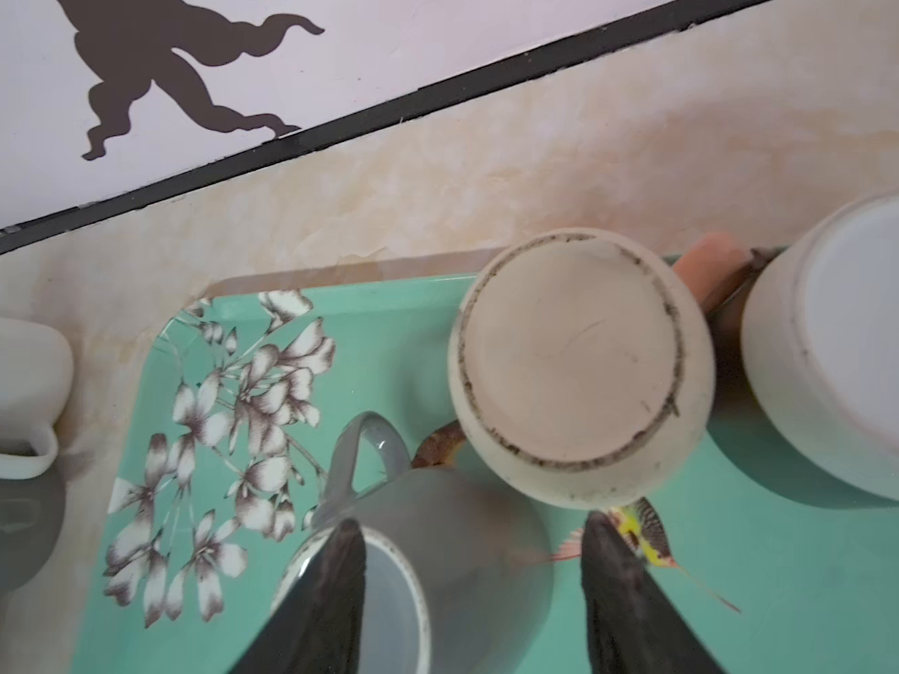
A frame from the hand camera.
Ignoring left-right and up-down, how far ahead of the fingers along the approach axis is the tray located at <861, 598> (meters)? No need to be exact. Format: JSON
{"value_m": 0.04}
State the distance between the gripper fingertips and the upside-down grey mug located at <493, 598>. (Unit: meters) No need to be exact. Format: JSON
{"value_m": 0.08}
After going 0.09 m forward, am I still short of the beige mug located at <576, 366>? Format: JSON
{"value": false}
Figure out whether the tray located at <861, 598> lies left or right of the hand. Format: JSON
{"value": "right"}
